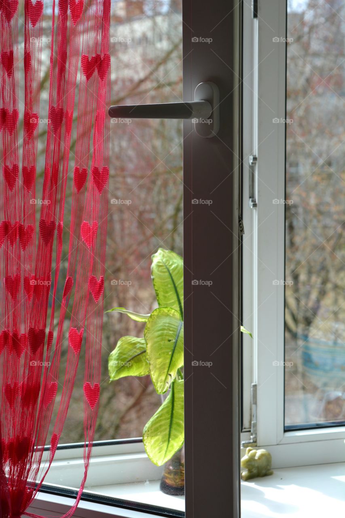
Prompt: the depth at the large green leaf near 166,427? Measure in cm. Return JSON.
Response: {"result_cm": 96.2}

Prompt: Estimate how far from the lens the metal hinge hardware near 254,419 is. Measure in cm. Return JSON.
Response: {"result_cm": 107.9}

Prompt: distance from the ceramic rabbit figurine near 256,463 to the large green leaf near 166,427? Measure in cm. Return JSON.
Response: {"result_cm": 17.7}

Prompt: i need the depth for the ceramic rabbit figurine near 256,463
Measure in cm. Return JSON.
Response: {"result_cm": 103.5}

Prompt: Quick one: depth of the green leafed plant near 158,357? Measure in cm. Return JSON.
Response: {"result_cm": 95.9}

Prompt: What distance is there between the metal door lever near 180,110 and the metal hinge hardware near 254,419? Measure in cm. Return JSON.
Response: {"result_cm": 52.4}

